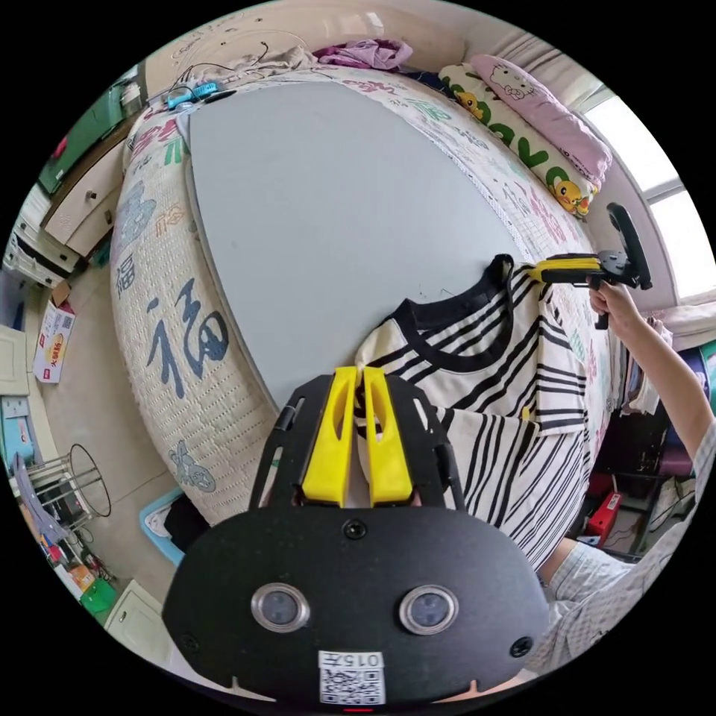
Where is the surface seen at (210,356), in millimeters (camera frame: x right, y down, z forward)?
(-147, -8, 172)

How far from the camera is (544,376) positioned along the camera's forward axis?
236 millimetres

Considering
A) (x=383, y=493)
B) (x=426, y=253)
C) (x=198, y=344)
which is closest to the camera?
(x=383, y=493)

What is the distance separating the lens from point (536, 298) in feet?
0.822

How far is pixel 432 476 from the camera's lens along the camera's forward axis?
64mm

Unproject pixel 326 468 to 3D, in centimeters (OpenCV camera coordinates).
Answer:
(-1.3, 3.7, 6.8)

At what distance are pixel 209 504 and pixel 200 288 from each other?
9.24 inches

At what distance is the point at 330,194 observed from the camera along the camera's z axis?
202 millimetres

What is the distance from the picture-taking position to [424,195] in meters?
0.237

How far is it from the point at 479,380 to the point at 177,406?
0.330 meters

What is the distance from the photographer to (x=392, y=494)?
60 millimetres

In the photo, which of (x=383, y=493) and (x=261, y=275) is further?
(x=261, y=275)

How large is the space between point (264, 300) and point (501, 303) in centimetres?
28.5

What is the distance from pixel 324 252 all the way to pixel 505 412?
27.9 centimetres

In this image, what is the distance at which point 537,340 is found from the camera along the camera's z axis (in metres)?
0.244

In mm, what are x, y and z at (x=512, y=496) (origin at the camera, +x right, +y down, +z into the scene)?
(217, 189, 219)

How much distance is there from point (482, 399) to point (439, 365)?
7.2cm

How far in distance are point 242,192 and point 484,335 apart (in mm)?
342

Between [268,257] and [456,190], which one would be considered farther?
[456,190]

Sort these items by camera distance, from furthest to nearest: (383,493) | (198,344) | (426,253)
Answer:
1. (426,253)
2. (198,344)
3. (383,493)

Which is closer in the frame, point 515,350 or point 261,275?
point 261,275

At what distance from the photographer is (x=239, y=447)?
0.173 m

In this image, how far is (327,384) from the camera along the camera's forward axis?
0.107 m
